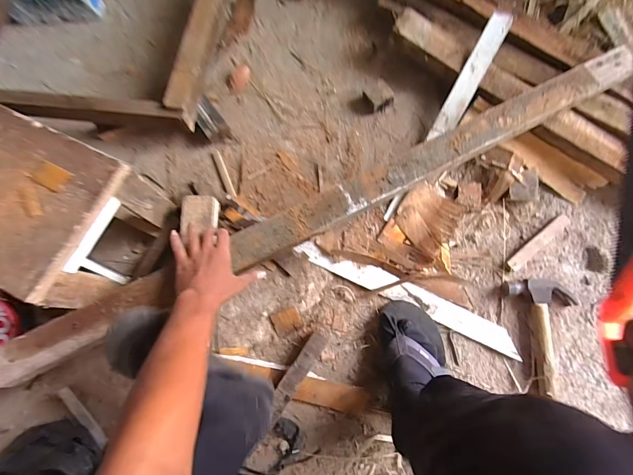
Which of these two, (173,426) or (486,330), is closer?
(173,426)

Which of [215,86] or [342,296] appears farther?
[215,86]

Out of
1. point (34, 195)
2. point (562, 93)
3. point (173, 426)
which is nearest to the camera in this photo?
point (173, 426)

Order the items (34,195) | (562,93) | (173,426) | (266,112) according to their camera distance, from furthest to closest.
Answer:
(266,112) → (562,93) → (34,195) → (173,426)

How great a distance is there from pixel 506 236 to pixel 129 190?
0.70 meters

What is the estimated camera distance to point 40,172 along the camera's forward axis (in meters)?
0.53

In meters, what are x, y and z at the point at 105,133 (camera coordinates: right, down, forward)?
(-0.458, -0.227, 0.787)

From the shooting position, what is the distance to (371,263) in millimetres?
690

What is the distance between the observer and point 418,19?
74.1cm

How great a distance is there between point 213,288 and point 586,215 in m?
0.76

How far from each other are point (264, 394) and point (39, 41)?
972 millimetres

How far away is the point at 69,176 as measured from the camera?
0.52 metres

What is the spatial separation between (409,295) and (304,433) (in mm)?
320

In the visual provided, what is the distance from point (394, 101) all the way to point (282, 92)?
248 millimetres

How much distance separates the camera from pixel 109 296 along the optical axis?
1.881 feet

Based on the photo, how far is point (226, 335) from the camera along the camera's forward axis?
2.182ft

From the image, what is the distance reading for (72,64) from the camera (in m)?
0.84

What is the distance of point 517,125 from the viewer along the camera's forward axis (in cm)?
63.8

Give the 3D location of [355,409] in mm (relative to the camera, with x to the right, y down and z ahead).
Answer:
(73, 315, 646)

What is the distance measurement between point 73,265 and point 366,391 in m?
0.52

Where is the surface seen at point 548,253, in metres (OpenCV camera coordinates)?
(0.475, 0.034, 0.711)

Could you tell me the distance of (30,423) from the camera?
65.0cm

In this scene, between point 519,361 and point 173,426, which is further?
point 519,361
